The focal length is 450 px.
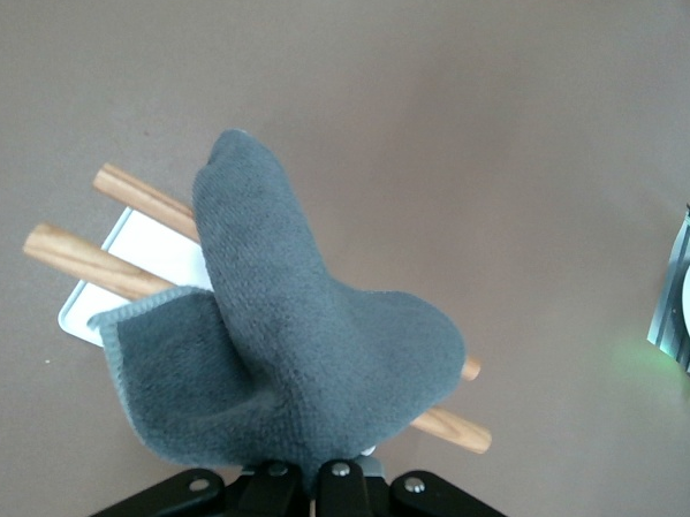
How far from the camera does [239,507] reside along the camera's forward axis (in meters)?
0.10

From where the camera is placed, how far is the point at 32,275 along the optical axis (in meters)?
0.28

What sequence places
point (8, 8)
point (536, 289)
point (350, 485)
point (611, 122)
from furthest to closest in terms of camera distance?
point (611, 122) > point (536, 289) > point (8, 8) > point (350, 485)

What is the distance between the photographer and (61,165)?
0.979ft

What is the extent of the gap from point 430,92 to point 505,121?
0.291 ft

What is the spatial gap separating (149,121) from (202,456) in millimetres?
273

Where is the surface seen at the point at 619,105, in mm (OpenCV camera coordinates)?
(326, -182, 527)

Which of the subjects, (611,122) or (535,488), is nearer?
(535,488)

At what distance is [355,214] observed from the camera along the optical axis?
14.64 inches

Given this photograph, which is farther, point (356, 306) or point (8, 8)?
point (8, 8)

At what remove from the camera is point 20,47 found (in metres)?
0.30

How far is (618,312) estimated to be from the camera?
1.538 ft

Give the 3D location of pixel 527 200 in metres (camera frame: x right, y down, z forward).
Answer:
(0.183, -0.058, 0.446)

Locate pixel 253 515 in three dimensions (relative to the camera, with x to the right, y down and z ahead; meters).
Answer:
(-0.019, 0.054, 0.092)

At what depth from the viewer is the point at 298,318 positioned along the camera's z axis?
13.8cm

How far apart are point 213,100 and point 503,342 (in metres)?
0.32

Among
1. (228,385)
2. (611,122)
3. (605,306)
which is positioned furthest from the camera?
(611,122)

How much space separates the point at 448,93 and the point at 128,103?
0.28 m

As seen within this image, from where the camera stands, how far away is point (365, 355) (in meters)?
0.14

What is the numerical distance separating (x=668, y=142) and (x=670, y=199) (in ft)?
0.25

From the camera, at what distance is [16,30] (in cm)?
30.3

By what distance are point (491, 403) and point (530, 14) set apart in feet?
1.38

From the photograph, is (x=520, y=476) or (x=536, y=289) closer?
(x=520, y=476)
